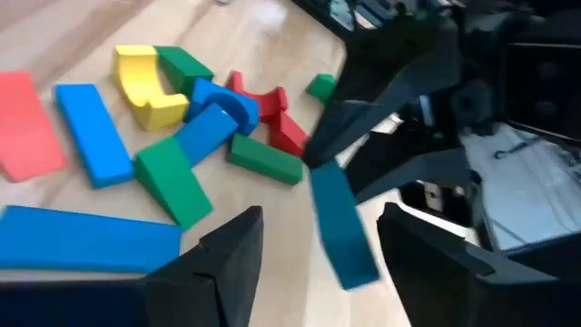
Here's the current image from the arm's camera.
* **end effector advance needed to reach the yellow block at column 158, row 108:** 0.12 m
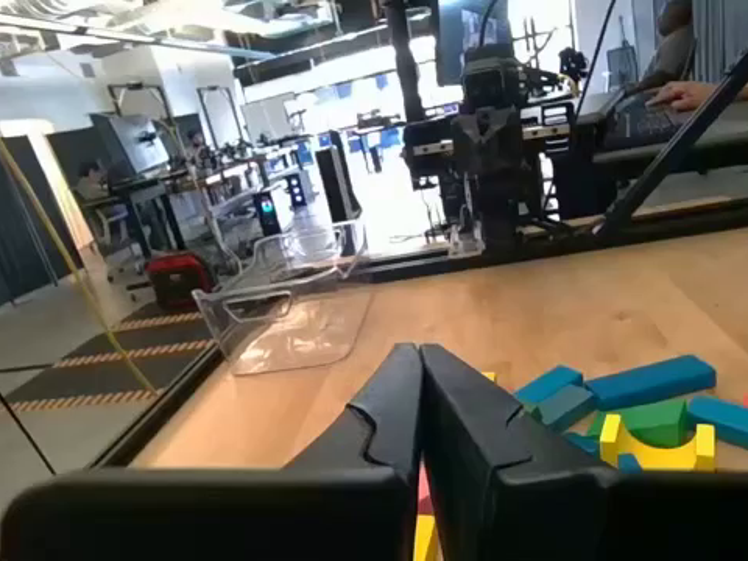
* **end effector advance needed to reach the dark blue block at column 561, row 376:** 0.27 m
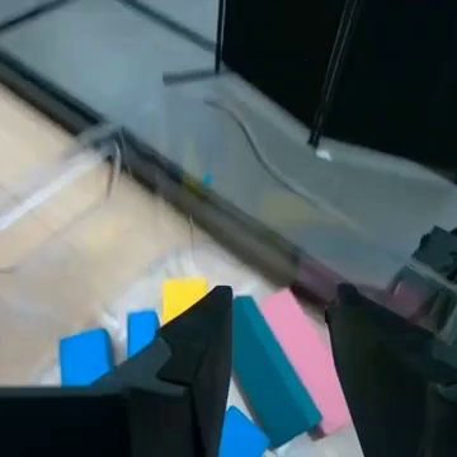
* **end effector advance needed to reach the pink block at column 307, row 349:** 0.08 m
